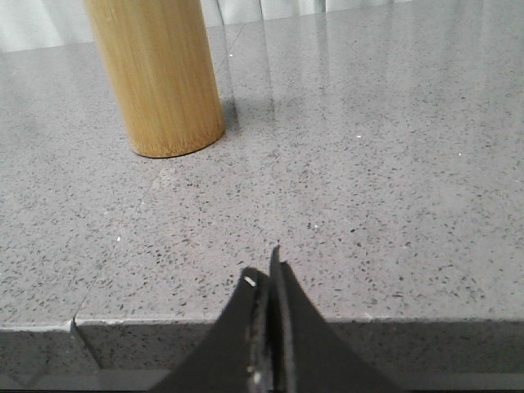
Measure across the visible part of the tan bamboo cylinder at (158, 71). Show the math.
Real size ≈ 7.4 cm
Endpoints: (111, 81), (210, 61)
Apparent size = √((210 - 111)² + (81 - 61)²) = 101 px
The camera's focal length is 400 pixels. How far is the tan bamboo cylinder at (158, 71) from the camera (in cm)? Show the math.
Distance from the camera = focal length · real size / apparent size = 400 · 7.4 / 101 = 29.3 cm
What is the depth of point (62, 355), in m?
0.198
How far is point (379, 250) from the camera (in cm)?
20.1
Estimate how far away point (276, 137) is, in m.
0.321
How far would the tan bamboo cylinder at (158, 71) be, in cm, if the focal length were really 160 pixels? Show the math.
Distance from the camera = focal length · real size / apparent size = 160 · 7.4 / 101 = 11.7 cm
